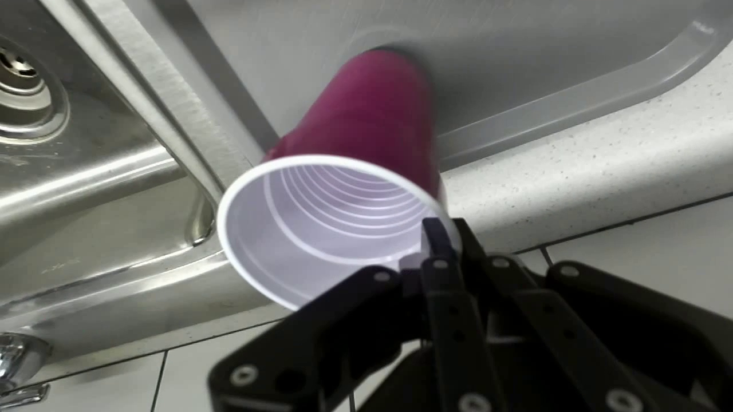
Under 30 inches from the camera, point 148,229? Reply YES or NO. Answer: YES
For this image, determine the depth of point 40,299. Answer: 14.6 inches
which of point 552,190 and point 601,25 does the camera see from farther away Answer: Point 552,190
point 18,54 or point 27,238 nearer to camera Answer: Point 18,54
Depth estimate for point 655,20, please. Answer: 9.7 inches
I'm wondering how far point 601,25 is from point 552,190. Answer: 5.5 inches
